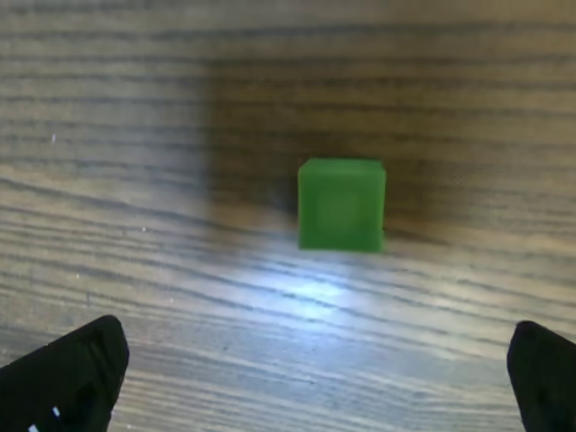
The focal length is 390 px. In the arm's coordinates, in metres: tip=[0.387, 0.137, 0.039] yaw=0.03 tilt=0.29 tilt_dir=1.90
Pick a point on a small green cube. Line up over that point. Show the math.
Small green cube: pixel (342, 205)
Spot straight below the gripper: (329, 269)
Error right in the picture ≈ 0.005 m
Error up in the picture ≈ 0.030 m
Picture right, in the arm's axes = (cos(yaw), sin(yaw)) = (cos(0.03), sin(0.03)) = (1.000, 0.030)
Picture up, in the arm's axes = (-sin(yaw), cos(yaw)) = (-0.030, 1.000)
Move = error right × picture right + error up × picture up = 0.005 × (1.000, 0.030) + 0.030 × (-0.030, 1.000) = (0.004, 0.030) m
Goal = tip + move = (0.387, 0.137) + (0.004, 0.030) = (0.391, 0.167) m
Distance to move = √(0.004² + 0.030²) = 0.030 m
Lined up already (within 0.02 m)? 0.030 ≥ 0.02, so no
